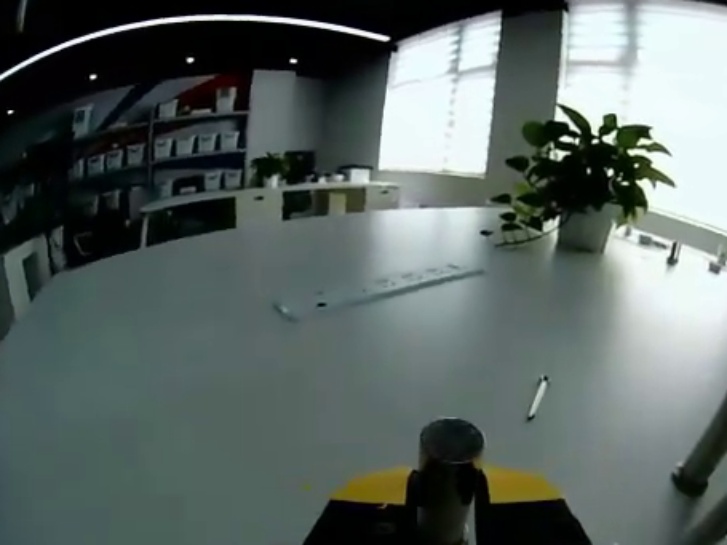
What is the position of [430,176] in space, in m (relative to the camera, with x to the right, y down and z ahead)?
(0.655, -1.003, 3.359)

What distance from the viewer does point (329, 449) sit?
0.161m

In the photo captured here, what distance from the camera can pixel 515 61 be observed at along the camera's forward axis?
229.2 cm

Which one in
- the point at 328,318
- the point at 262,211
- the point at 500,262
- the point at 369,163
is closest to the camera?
the point at 328,318

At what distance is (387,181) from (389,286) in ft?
12.384

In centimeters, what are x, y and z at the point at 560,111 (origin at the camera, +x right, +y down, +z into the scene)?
(139.1, -130.7, 205.7)

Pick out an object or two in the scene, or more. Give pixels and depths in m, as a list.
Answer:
- long strip (377, 286): 0.401 m
- potted plant (588, 179): 0.599 m
- cotter pin (539, 397): 0.190 m
- held pin (448, 483): 0.083 m

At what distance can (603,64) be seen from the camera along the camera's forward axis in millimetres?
1683

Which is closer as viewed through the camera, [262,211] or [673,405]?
[673,405]

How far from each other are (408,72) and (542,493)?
4275 millimetres

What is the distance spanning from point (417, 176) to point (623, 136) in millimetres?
3050

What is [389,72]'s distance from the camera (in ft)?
12.458

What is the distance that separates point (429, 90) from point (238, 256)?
349.7 cm

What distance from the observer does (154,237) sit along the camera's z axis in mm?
3554

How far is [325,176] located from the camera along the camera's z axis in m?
3.564

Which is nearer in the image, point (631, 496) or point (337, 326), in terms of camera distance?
point (631, 496)

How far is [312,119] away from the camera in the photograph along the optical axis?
199.06 inches

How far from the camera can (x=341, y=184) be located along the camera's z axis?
3.206m
